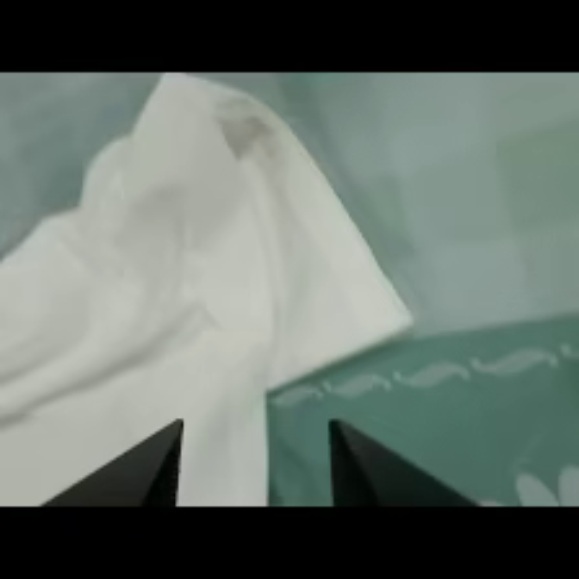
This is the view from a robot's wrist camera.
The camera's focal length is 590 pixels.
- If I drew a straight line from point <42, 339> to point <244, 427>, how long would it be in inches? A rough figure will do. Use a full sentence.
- distance from point <42, 339> to point <244, 427> is roughly 5 in
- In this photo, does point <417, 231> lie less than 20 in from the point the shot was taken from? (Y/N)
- Y
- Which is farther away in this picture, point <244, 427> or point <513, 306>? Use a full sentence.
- Out of point <244, 427> and point <513, 306>, the one further from the camera is point <244, 427>.
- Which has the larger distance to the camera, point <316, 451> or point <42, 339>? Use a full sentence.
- Checking point <316, 451> against point <42, 339>, the farther from the camera turns out to be point <42, 339>.
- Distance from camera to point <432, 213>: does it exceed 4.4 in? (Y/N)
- Y
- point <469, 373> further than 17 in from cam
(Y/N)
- N
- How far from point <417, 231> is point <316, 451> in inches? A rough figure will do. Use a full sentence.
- In the real scene, point <316, 451> and point <417, 231> are separated by 5 in, point to point.
